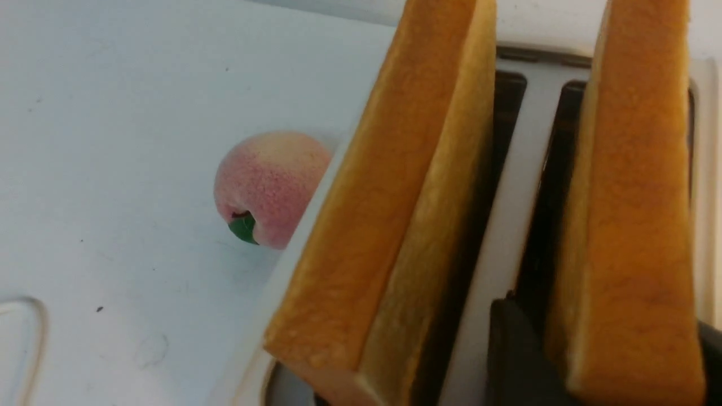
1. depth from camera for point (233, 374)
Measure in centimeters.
14 cm
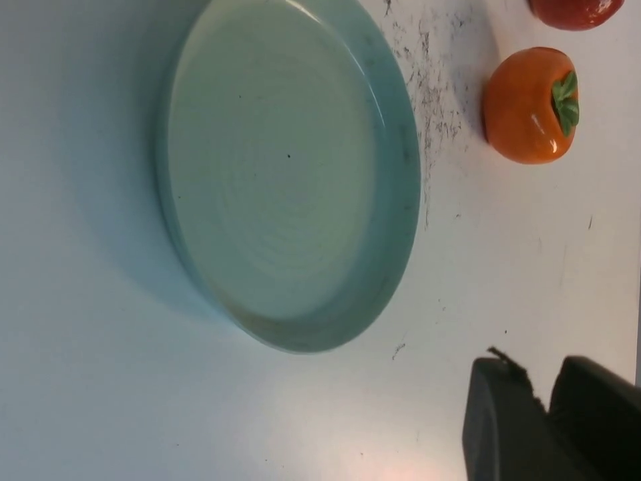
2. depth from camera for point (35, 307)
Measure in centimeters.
21 cm
